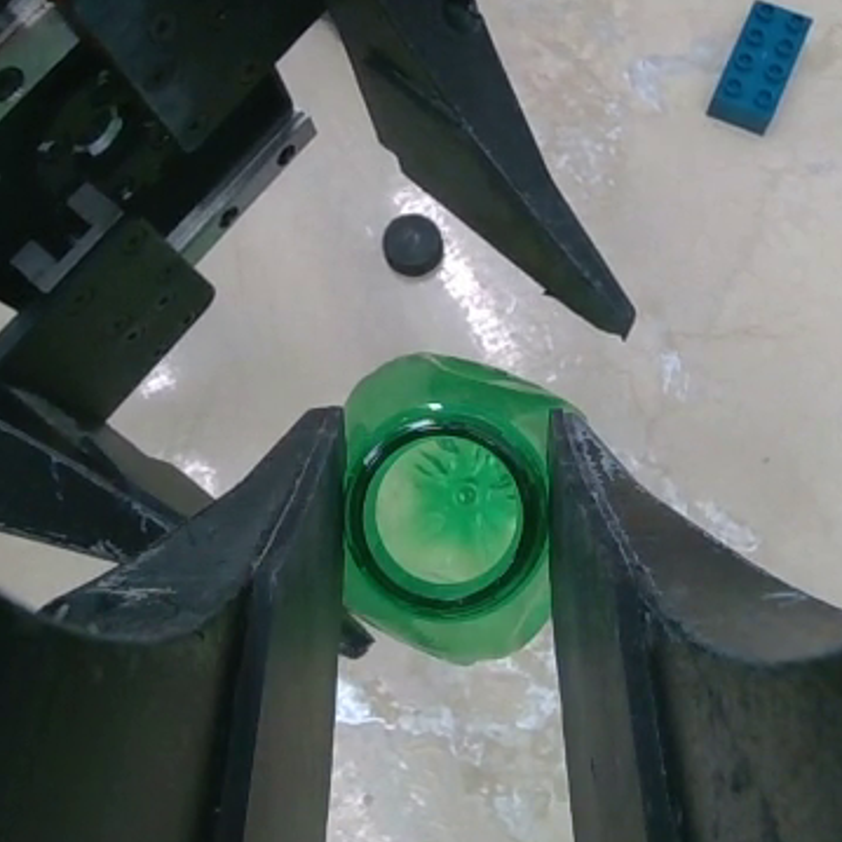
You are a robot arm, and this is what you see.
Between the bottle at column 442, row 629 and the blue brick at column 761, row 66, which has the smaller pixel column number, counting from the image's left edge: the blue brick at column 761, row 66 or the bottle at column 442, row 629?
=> the bottle
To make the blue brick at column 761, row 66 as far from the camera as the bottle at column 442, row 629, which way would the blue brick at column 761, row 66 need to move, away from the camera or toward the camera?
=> toward the camera
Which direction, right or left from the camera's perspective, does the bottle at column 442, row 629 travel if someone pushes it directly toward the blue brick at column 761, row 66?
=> right
